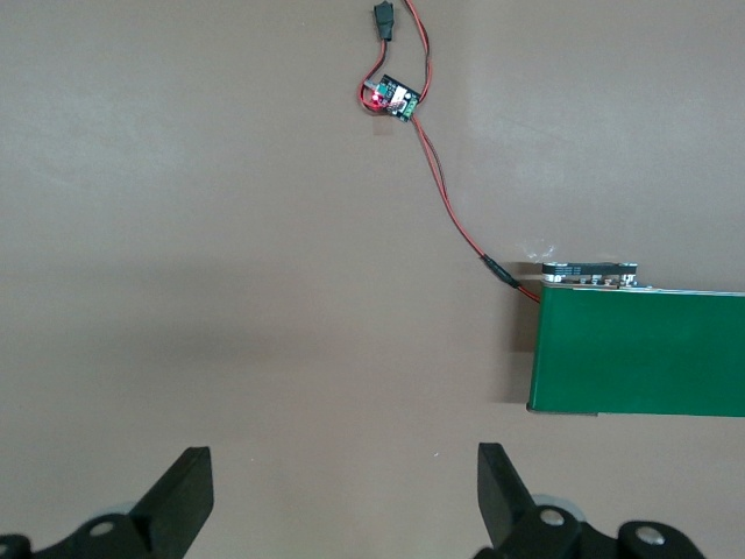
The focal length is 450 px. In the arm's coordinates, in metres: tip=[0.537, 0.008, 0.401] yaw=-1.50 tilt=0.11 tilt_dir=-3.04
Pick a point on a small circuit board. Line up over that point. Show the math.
Small circuit board: at (399, 99)
Where the gripper would land: (366, 269)
Offset right in the image ~ 0.043 m
Offset up in the image ~ 0.198 m
Image right, in the arm's axes = (cos(yaw), sin(yaw)) = (cos(-1.50), sin(-1.50)) = (0.071, -0.997)
Image up, in the arm's axes = (-sin(yaw), cos(yaw)) = (0.997, 0.071)
Move = offset right * image right + offset up * image up = 0.043 * (0.071, -0.997) + 0.198 * (0.997, 0.071) = (0.200, -0.029) m
Goal = tip + move = (0.537, 0.008) + (0.200, -0.029) = (0.737, -0.021) m
Length of the move = sqrt(0.200**2 + (-0.029)**2) = 0.202 m
Lined up before the move (within 0.02 m)? 0.202 >= 0.02, so no
